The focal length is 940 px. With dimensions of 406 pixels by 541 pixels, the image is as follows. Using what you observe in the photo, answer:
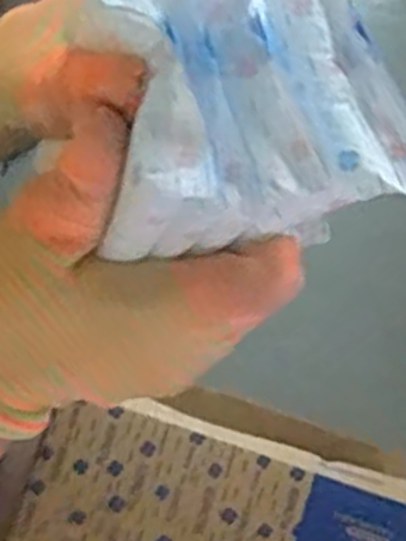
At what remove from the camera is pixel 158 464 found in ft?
1.893

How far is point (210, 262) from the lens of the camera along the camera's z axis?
28.4cm

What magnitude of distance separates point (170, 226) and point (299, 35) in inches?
2.78

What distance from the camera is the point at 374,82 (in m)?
0.279

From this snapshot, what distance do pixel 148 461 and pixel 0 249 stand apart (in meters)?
0.317

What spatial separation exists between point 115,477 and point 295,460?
0.379 feet

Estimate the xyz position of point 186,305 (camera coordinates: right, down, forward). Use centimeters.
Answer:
(-0.5, 1.1, 28.2)

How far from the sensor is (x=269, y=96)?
0.872 feet

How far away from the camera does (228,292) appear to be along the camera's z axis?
0.283m

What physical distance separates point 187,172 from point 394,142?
0.066 meters

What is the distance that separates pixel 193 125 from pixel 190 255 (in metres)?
0.048

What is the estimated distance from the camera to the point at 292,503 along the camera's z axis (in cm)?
58.6

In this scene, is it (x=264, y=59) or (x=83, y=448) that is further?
(x=83, y=448)

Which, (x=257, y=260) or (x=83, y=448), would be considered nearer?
(x=257, y=260)

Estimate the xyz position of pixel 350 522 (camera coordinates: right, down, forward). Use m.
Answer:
(0.092, 0.158, 0.598)

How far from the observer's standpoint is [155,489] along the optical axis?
0.573 metres

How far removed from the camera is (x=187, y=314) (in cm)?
28.1

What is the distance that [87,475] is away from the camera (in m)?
0.570

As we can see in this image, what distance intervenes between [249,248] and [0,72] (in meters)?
0.097

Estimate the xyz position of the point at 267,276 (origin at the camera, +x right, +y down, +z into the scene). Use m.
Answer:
(0.019, 0.002, 0.283)
